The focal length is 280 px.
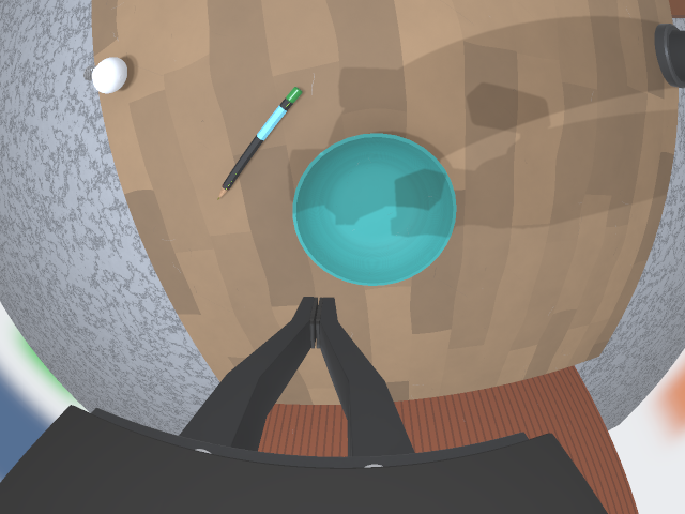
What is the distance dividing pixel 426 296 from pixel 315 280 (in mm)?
126

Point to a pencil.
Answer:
[260, 138]

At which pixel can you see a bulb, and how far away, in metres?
(107,75), 0.156 metres

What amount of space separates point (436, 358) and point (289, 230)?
0.265 metres

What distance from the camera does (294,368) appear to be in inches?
4.09

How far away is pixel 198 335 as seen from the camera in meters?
0.364

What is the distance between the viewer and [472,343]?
34.8 centimetres

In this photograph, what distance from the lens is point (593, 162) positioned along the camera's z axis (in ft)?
0.691

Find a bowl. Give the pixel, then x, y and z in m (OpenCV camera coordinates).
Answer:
(374, 209), at (0.029, -0.044, 0.254)

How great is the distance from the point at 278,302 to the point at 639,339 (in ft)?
9.453

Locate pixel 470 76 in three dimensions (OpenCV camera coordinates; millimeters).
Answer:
(109, -154, 189)

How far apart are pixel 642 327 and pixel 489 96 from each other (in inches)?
103.04

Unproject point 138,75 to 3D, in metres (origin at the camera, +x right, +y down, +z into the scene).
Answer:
(-0.204, -0.182, 0.187)

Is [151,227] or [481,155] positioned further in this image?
[151,227]

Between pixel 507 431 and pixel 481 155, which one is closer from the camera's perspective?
pixel 481 155

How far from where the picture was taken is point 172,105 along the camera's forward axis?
0.207 meters

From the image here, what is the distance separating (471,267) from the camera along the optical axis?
0.937ft

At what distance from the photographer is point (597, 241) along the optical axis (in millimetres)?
258

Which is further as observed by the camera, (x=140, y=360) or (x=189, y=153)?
(x=140, y=360)

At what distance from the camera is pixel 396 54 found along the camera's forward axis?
18.5 centimetres
